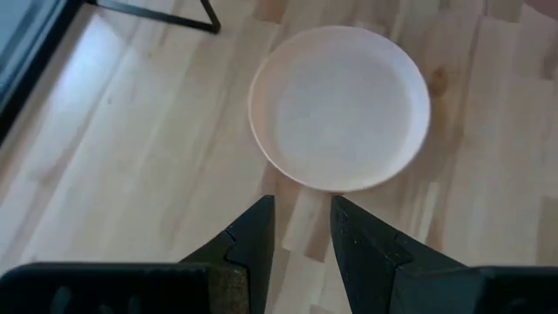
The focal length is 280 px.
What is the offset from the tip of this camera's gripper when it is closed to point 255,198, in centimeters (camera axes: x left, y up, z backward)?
(3.7, -2.2, -19.1)

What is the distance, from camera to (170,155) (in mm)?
320

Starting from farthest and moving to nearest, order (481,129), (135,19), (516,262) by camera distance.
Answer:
(135,19)
(481,129)
(516,262)

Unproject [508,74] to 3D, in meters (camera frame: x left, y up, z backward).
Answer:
(-0.251, 0.093, -0.307)

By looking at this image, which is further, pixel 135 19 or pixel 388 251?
pixel 135 19

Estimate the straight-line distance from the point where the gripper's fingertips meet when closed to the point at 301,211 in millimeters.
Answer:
187

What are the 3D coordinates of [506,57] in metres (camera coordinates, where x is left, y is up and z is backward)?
(-0.252, 0.115, -0.313)

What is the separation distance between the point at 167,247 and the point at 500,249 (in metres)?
0.331

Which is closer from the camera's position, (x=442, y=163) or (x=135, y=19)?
(x=442, y=163)

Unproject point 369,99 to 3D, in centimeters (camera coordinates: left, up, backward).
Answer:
(-9.9, 6.6, -31.4)

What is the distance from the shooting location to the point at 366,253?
0.073 metres

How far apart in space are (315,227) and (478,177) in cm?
17.4

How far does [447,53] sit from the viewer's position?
0.320 metres

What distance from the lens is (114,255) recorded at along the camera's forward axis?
0.979ft

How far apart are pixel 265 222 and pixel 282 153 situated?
0.230 m

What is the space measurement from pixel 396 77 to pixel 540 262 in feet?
0.745

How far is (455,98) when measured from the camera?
0.307 meters

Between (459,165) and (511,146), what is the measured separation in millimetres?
57

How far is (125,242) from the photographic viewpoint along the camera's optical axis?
301 millimetres

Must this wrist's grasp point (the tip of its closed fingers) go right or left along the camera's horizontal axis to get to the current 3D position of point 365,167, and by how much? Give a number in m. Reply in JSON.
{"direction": "right", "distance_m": 0.079}

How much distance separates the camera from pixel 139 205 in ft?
1.015

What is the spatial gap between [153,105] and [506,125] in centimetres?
39.5

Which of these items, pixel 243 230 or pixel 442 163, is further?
pixel 442 163

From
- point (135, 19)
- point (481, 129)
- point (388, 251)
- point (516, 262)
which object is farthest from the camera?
point (135, 19)

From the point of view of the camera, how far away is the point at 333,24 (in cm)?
34.4

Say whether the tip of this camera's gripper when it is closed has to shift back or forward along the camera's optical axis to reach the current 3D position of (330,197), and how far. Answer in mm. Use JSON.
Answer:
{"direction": "forward", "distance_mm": 184}

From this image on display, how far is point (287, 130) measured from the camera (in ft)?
1.032
